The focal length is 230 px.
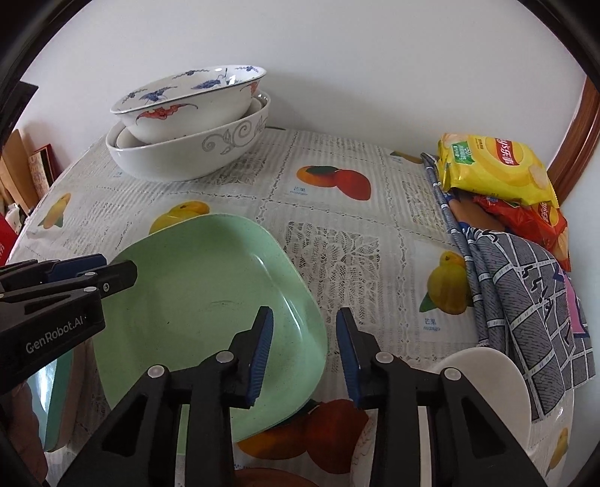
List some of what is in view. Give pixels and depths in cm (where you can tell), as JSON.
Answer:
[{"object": "tabletop", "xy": [337, 239], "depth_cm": 19.2}, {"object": "white dish", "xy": [491, 378]}]

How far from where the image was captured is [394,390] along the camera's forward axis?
5.8 centimetres

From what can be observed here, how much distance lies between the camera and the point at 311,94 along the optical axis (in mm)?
276

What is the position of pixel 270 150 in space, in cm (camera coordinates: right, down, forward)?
(-4.3, -13.2, 26.8)

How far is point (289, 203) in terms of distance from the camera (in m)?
0.21

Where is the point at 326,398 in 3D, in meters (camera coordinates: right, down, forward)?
(0.013, 0.088, 0.123)

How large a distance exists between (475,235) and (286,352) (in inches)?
7.68

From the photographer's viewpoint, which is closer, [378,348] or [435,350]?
[378,348]

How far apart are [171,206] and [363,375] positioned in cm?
20.8

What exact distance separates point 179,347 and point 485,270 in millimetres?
250

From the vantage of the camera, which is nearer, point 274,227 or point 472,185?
point 274,227

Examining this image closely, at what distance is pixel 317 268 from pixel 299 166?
0.13 m

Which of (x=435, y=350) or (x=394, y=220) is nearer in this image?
(x=435, y=350)

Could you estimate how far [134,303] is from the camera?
0.13 meters

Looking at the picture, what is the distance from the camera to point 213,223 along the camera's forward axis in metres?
0.15

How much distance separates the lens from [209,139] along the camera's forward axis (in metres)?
0.16

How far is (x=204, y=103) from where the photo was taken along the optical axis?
0.15 m

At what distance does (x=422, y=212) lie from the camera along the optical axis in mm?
236
